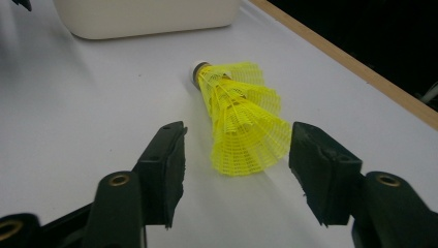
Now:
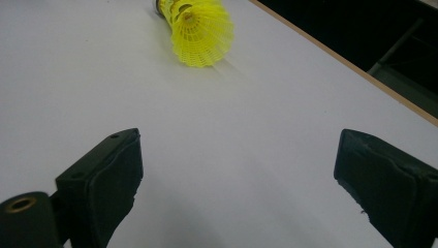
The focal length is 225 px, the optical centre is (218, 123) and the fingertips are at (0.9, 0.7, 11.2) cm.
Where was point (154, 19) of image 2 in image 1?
[189, 90]
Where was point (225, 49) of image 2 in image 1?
[280, 152]
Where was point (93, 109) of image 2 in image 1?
out of view
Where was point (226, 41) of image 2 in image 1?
[280, 141]
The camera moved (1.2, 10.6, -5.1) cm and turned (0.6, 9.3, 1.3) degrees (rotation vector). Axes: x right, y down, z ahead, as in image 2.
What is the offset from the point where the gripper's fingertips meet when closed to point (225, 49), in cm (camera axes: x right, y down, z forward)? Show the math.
Match in image 1: (280, 152)
Lens distortion: small
Without the rotation = (280, 152) rotated by (-0.6, -9.3, -1.3) degrees = (243, 153)
Shift in y = 153 - 49 = 104 px
Pixels from centre = 153 - 123 = 30 px
Depth = (focal length * move down - pixels from centre * move ahead) / shift = (225 * 10.6 - 30 * (-5.1)) / 104 = (2385 - (-153)) / 104 = 2538 / 104 = 24.4 cm
Right of the camera = (x - centre x) * depth / focal length = (225 - 218) * 24.4 / 225 = 0.8 cm
Down from the camera = (y - centre y) * depth / focal length = (49 - 123) * 24.4 / 225 = -8.0 cm
From the fingertips = (right, down, depth) - fingertips = (0.8, -8.0, 24.4) - (0.9, 0.7, 11.2) = (-0.1, -8.7, 13.2) cm
Would the fingertips close on that exact spot? no
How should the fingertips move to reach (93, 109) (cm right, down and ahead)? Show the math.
Match in image 1: out of view, so can't triangulate
Estimated depth ≈ 16.3 cm
Right of the camera = (x - centre x) * depth / focal length = (93 - 218) * 16.3 / 225 = -9.1 cm
Down from the camera = (y - centre y) * depth / focal length = (109 - 123) * 16.3 / 225 = -1.0 cm
From the fingertips = (right, down, depth) - fingertips = (-9.1, -1.0, 16.3) - (0.9, 0.7, 11.2) = (-10.0, -1.7, 5.1) cm
Would the fingertips close on that exact spot? no
